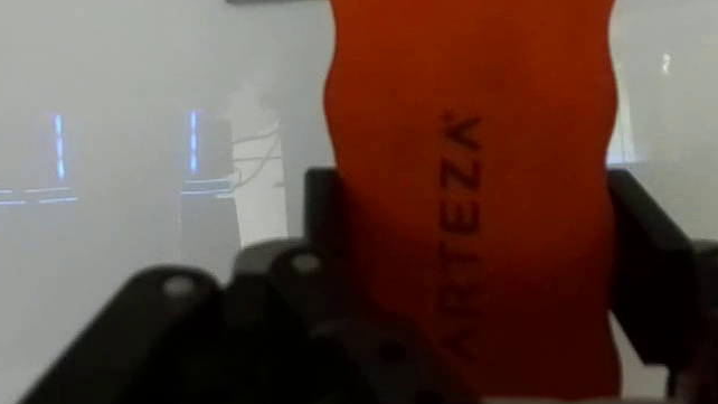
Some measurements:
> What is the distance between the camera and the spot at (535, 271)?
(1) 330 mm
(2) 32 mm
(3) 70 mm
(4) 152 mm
4
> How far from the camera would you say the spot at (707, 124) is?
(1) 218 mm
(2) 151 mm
1
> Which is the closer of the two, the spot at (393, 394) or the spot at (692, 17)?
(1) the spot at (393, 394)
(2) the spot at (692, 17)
1
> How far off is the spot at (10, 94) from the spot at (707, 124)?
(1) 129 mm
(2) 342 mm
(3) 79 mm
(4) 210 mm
4
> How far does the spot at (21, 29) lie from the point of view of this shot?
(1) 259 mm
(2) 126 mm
1
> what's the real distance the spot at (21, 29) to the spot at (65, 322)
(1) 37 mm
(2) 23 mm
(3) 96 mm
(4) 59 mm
3
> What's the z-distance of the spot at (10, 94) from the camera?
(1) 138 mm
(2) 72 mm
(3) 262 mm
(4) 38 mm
3
